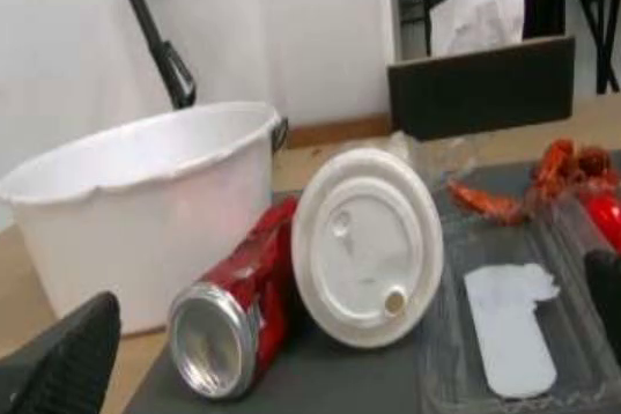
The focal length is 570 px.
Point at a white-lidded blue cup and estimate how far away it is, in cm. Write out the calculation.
Pixel: (367, 246)
Edges: (291, 247), (443, 247)
Apparent size = 443 - 291 = 152 px
Actual size ~ 8.8 cm
Depth = focal length * actual size / apparent size = 570 * 8.8 / 152 = 33.0 cm
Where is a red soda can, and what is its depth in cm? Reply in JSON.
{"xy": [238, 305], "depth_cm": 31.2}
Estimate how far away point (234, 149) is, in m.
0.396
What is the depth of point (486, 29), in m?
0.737
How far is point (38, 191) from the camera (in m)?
0.485
